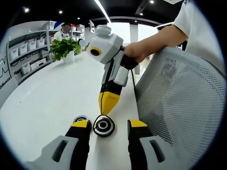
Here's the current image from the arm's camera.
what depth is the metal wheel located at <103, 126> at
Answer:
Measured from the camera, the metal wheel located at <103, 126> is 13 centimeters away.
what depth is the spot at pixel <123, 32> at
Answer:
Measured from the camera, the spot at pixel <123, 32> is 448 centimeters away.
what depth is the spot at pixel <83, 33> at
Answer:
Measured from the camera, the spot at pixel <83, 33> is 365 centimeters away.
